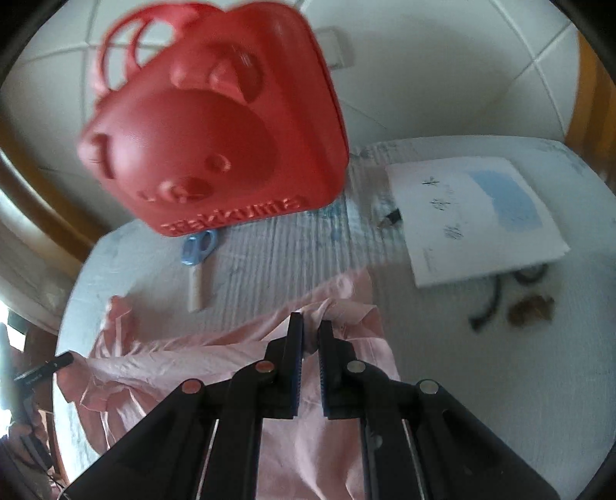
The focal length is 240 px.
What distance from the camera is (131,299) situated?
1.018 feet

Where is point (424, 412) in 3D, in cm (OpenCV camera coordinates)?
(3.6, 4.8, 5.5)

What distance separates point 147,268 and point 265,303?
0.247 metres

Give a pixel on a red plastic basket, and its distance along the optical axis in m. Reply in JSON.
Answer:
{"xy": [215, 127], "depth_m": 0.157}

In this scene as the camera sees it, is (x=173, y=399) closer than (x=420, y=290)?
Yes

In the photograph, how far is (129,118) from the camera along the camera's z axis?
13.7 cm

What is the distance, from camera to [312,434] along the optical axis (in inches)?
5.57

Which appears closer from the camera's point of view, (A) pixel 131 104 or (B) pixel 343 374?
(B) pixel 343 374

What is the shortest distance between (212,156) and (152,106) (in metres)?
0.075

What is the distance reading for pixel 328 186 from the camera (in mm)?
221

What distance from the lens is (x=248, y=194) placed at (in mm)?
222

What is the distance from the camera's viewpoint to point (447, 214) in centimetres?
20.5

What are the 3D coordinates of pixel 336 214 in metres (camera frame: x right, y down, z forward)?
(0.032, -0.049, 0.262)

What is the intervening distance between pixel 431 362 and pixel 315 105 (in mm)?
228

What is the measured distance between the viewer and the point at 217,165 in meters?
0.181

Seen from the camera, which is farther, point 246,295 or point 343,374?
point 246,295

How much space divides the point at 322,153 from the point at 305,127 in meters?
0.028

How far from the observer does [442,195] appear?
0.716ft
